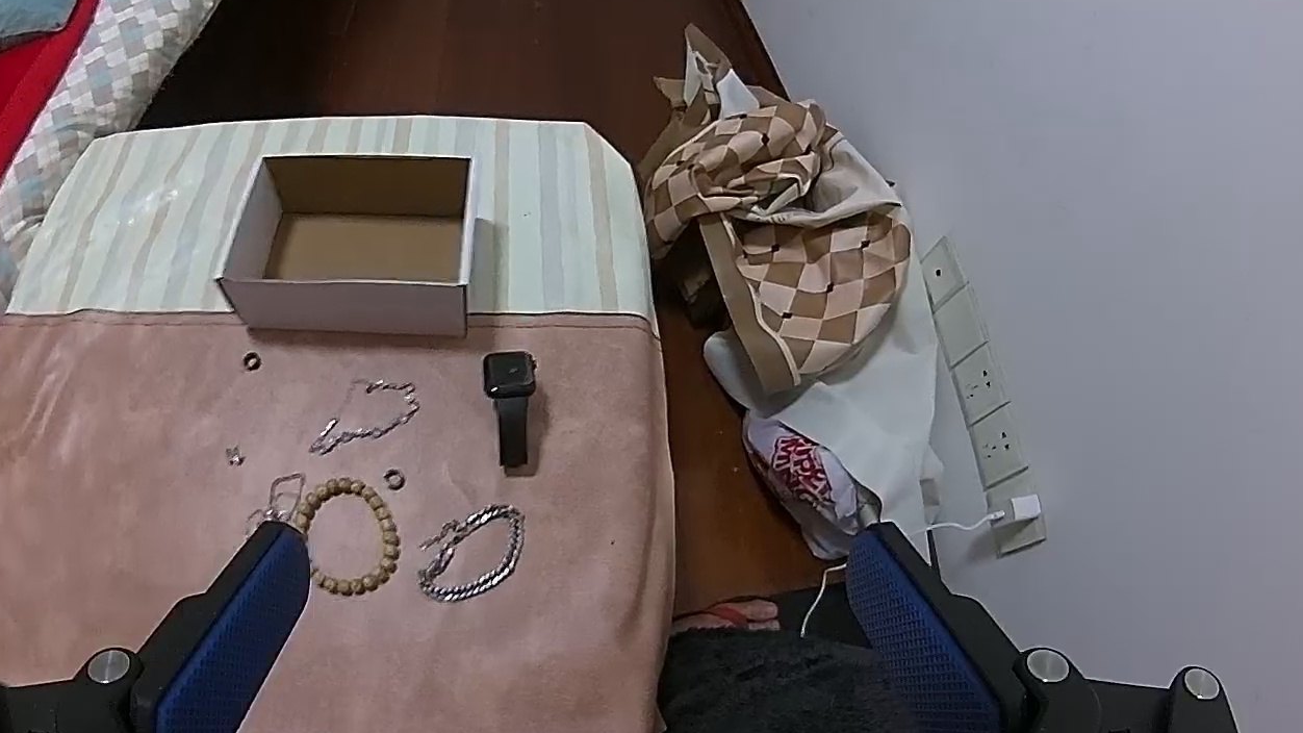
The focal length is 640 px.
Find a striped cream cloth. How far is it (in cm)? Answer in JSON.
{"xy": [134, 234], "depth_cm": 47.3}
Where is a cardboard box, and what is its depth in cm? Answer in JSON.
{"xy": [336, 244], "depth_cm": 49.4}
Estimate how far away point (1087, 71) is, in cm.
49.0
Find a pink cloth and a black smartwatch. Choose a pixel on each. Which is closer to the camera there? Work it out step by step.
Pink cloth: pixel (100, 488), depth ≈ 36.9 cm
Black smartwatch: pixel (510, 371), depth ≈ 41.3 cm
Depths: 36.9 < 41.3
Answer: pink cloth
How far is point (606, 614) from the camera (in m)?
0.388
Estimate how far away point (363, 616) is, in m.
0.366
